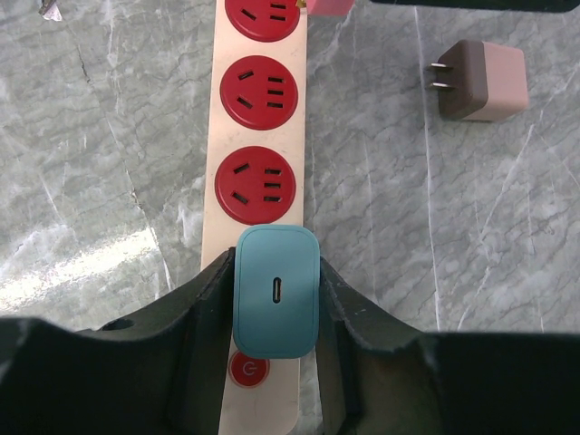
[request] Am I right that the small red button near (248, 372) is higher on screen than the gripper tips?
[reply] no
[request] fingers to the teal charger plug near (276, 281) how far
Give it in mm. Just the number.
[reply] 29
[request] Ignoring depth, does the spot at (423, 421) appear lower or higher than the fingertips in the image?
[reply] lower
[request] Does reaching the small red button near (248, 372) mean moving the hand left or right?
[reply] left
